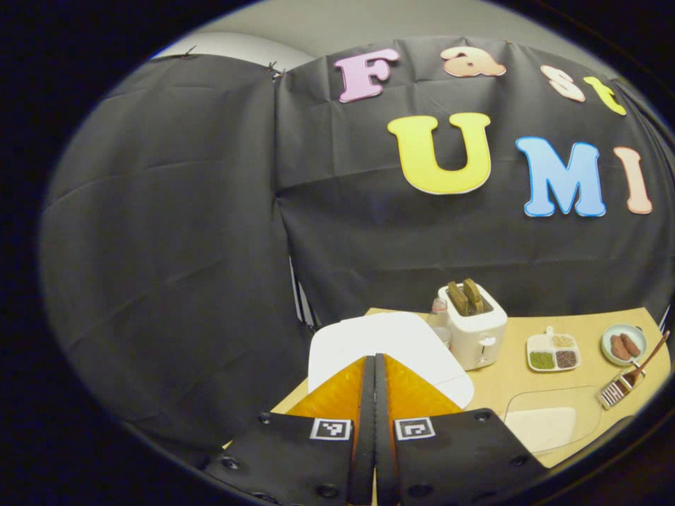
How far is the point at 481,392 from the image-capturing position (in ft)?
1.163

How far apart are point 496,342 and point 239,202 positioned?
1017 mm

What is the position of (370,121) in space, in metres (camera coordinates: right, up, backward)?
(0.103, 0.568, -0.713)

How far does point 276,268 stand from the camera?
992mm

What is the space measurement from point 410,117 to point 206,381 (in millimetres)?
1325

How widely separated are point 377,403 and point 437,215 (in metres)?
0.742

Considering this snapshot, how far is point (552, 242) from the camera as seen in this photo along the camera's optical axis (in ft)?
1.678

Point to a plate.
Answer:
[624,343]

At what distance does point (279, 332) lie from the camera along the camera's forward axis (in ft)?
3.156

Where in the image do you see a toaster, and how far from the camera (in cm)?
[474,327], 41.4 cm

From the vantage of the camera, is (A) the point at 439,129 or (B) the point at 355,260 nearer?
(A) the point at 439,129

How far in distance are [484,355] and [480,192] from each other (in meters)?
0.573

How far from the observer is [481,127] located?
0.518m

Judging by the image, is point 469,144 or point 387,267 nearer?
point 469,144

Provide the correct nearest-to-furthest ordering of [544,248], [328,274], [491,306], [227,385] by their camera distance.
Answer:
[491,306]
[544,248]
[227,385]
[328,274]

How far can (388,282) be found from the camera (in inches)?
34.96

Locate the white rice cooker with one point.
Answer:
(387, 344)

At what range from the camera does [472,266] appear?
0.699m

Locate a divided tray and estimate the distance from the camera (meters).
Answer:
(553, 351), 0.341 meters

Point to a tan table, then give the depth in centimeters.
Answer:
(515,375), 35.2 centimeters

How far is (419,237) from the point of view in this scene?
0.763m

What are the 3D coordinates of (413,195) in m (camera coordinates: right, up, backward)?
(0.256, 0.229, -0.722)
